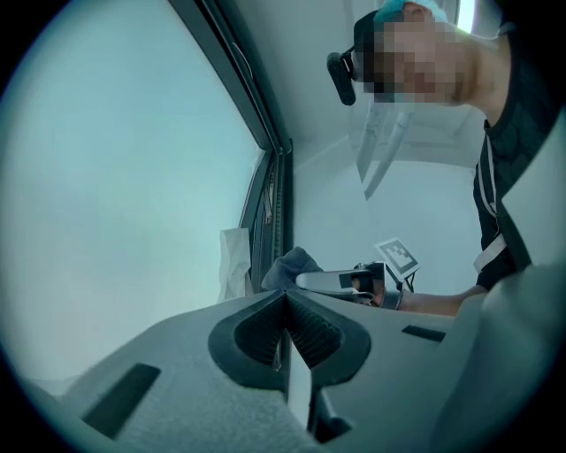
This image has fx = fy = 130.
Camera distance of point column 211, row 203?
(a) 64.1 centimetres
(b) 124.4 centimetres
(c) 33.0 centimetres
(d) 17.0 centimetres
c
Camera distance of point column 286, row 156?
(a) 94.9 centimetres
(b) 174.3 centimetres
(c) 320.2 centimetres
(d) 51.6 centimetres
d
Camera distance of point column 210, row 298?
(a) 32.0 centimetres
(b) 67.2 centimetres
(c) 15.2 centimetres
a
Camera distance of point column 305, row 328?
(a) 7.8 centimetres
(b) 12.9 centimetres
a
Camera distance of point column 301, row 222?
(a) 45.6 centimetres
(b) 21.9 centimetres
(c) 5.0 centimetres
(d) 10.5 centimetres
a
